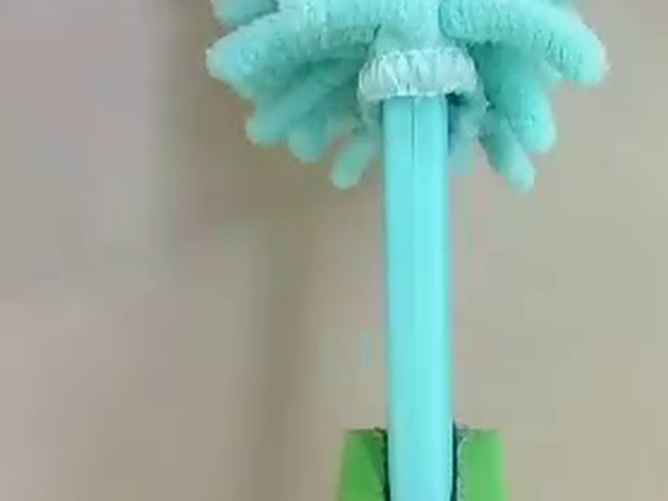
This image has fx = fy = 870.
Depth to the spot at (317, 296), please.
roughly 29.9 centimetres
In this photo, does the spot at (578, 444) lie less than 20 centimetres from the point the shot was taken from? (yes/no)
no
which of the spot at (310, 490) and the spot at (379, 492) does the camera see from farther away
the spot at (310, 490)
Estimate depth: the spot at (475, 320).
roughly 31.2 centimetres
Estimate how far the spot at (578, 444) lies from the spot at (379, 492) in the physical scene.
roughly 21.5 centimetres
What's the distance to the spot at (652, 286) from the camera position?
roughly 32.8 centimetres
